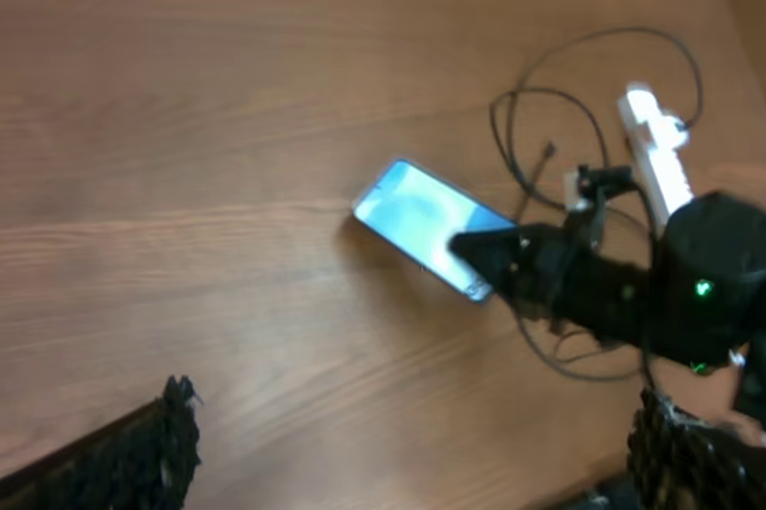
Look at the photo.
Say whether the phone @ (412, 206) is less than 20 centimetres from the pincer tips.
No.
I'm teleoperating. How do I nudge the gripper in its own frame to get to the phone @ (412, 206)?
0.9 centimetres left, 7.3 centimetres down, 32.9 centimetres forward.
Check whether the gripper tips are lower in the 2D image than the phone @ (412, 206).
Yes.
